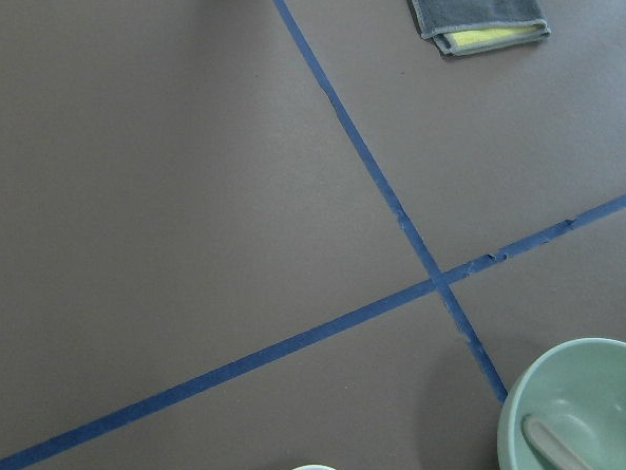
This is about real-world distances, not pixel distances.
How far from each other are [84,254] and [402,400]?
24.0 cm

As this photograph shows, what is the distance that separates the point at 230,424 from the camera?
12.23 inches

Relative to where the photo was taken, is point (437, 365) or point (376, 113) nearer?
point (437, 365)

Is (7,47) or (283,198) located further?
(7,47)

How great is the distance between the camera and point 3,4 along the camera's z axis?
425 millimetres

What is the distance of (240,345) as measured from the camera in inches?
13.02

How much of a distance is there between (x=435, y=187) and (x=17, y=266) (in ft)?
1.03

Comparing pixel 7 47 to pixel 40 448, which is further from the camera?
pixel 7 47

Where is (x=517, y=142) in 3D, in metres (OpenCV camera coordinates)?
(0.177, -0.081, 0.425)

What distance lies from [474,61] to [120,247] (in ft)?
1.15

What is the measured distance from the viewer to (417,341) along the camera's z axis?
345 millimetres

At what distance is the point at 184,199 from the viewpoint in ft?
1.21

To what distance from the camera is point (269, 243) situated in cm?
36.3

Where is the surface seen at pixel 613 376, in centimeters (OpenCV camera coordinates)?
(19.3, 9.1, 31.5)

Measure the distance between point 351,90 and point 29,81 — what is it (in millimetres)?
265

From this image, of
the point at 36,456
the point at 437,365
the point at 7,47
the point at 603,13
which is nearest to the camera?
the point at 36,456

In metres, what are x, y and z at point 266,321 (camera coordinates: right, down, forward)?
(-0.032, 0.060, 0.339)

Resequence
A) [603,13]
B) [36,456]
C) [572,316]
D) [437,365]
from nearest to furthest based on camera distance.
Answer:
[36,456] → [437,365] → [572,316] → [603,13]

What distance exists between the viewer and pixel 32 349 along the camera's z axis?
1.034 ft

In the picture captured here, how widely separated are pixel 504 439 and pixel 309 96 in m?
0.30

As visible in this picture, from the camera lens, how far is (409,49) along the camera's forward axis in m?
0.46

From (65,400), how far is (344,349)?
0.591 feet

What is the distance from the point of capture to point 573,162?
0.42 meters
